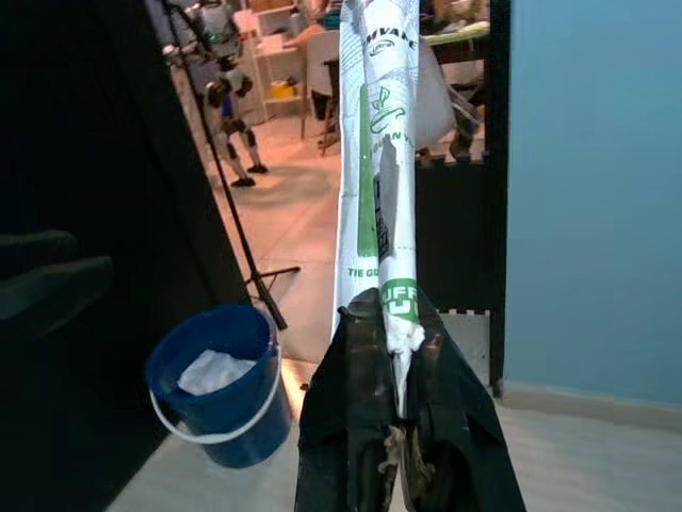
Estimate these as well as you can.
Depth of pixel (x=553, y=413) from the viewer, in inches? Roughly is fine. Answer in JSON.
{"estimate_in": 37}
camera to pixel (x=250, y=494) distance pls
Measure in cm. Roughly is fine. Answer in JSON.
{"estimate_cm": 93}
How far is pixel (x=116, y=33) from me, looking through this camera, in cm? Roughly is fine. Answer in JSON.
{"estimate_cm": 93}
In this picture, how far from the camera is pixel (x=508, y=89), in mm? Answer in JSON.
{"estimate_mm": 664}
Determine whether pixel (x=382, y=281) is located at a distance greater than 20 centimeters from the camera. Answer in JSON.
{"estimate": false}
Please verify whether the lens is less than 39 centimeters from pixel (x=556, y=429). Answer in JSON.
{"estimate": false}
